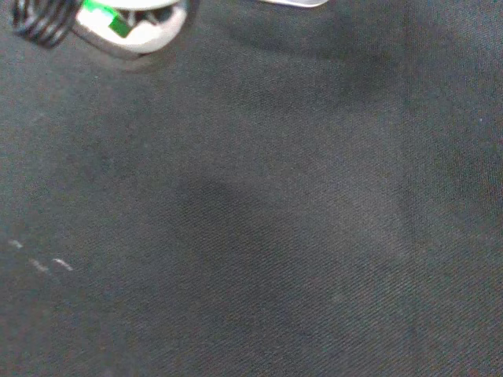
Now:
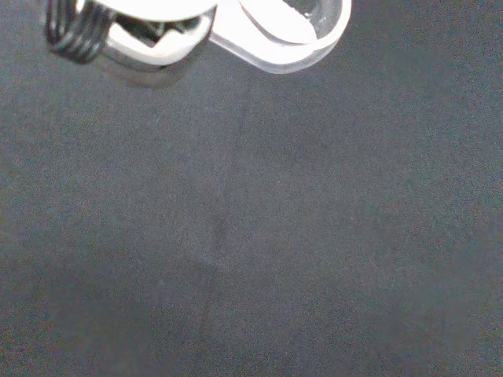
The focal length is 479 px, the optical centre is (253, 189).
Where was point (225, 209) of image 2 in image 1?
[404, 176]
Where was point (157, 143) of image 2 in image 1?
[287, 94]
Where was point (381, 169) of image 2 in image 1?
out of view
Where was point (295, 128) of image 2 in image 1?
[484, 42]
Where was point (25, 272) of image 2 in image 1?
[137, 302]
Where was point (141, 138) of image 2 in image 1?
[264, 91]
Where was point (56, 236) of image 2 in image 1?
[171, 245]
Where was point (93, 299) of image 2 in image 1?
[236, 334]
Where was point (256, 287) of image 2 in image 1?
[478, 293]
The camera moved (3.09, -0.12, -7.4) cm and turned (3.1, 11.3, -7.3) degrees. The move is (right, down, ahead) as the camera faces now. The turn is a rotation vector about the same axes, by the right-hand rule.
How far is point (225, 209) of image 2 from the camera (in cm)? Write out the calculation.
Match in image 1: (404, 176)
Lens distortion: small
Corrected for the turn = (404, 176) rotated by (-3.1, -11.3, 7.3) degrees = (304, 215)
Parallax in x = 304 − 225 = 79 px
Pixels from centre = 304 − 253 = 51 px
Depth = (focal length × move right − pixels from centre × move ahead) / parallax = (479 × 3.09 − 51 × (-7.4)) / 79 = (1480.11 − (-377.4)) / 79 = 1857.51 / 79 = 23.5 cm
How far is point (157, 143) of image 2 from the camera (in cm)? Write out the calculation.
Match in image 1: (287, 94)
Lens distortion: small
Corrected for the turn = (287, 94) rotated by (-3.1, -11.3, 7.3) degrees = (203, 119)
Parallax in x = 203 − 157 = 46 px
Pixels from centre = 203 − 253 = -50 px
Depth = (focal length × move right − pixels from centre × move ahead) / parallax = (479 × 3.09 − (-50) × (-7.4)) / 46 = (1480.11 − 370) / 46 = 1110.11 / 46 = 24.1 cm
